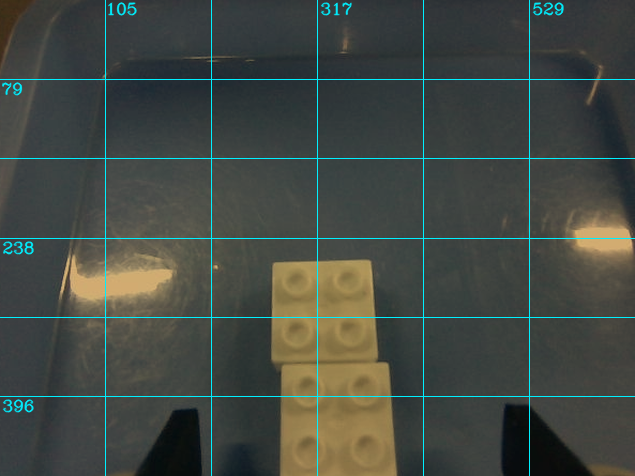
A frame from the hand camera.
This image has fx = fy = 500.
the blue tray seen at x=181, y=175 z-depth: 196mm.
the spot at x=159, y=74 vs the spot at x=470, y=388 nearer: The spot at x=470, y=388.
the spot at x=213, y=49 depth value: 216mm.
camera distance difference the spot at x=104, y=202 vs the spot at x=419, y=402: 30mm.
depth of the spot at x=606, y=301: 175mm.
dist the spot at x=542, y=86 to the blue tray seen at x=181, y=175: 156mm.
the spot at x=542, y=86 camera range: 213mm.
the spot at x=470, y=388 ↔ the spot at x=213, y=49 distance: 171mm.
